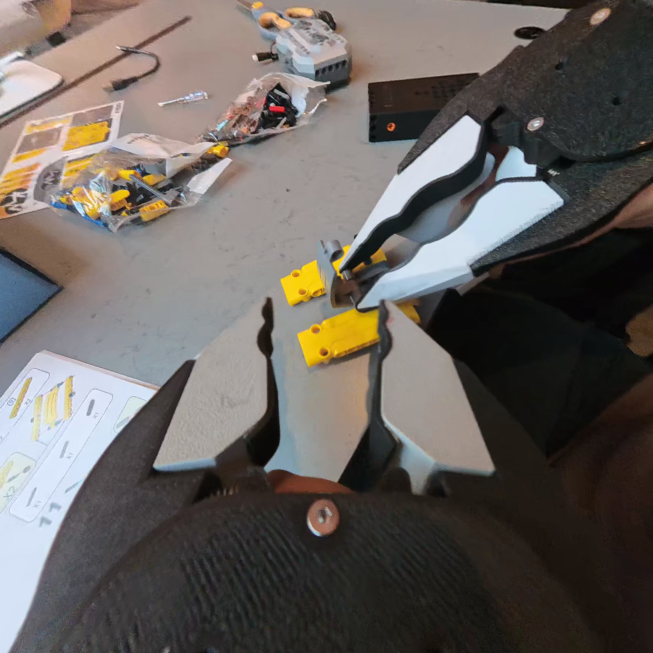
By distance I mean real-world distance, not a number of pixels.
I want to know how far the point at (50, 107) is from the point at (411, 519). roughly 602 mm
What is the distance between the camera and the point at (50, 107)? roughly 370 mm
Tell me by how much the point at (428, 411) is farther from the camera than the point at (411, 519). roughly 25 mm
